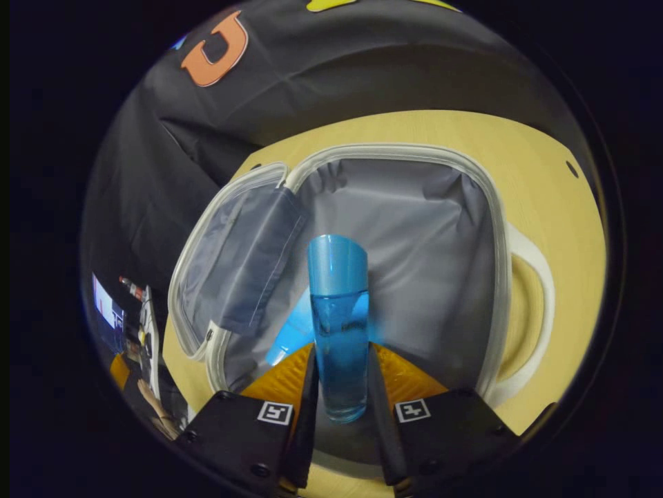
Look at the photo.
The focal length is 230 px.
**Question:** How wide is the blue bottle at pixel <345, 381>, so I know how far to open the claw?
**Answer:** 31 mm.

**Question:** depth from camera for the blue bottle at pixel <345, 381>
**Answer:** 126 mm.

